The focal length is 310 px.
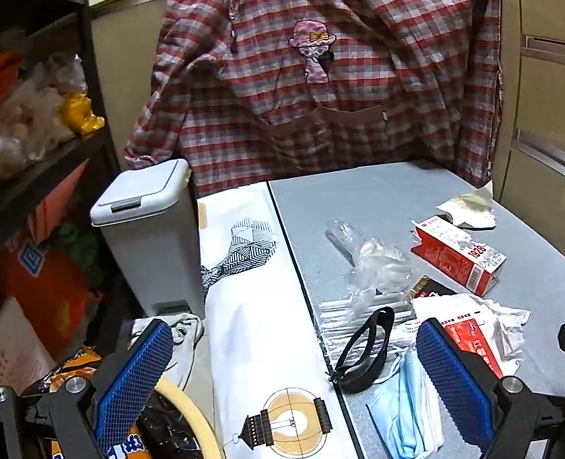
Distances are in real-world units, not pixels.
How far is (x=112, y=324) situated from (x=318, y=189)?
0.534m

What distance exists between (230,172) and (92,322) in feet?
1.617

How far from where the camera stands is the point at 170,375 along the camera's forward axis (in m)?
0.567

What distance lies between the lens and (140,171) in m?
0.653

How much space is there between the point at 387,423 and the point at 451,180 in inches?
19.92

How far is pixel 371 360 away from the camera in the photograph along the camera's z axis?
0.232m

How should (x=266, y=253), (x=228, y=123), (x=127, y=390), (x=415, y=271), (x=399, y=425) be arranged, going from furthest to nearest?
(x=228, y=123), (x=266, y=253), (x=415, y=271), (x=399, y=425), (x=127, y=390)

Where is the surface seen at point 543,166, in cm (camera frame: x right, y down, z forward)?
(42.1, -10.5, 35.2)

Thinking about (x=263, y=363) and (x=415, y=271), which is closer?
(x=263, y=363)

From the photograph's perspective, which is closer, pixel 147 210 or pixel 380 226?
pixel 380 226

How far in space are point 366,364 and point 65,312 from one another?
0.533 metres

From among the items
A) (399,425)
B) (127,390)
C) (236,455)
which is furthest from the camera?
(236,455)

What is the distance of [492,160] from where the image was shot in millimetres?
480

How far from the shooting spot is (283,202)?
0.518 meters

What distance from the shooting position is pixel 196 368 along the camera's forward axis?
58.0 centimetres

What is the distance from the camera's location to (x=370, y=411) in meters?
0.204

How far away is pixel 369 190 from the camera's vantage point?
0.528m

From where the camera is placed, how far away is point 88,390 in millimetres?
63

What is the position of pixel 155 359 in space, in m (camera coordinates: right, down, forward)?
(-0.045, 0.045, 0.093)

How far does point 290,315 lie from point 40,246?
0.481 metres

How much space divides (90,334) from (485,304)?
2.360 ft

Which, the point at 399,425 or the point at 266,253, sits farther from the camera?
the point at 266,253

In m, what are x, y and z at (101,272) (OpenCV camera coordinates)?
(-0.489, 0.114, 0.713)
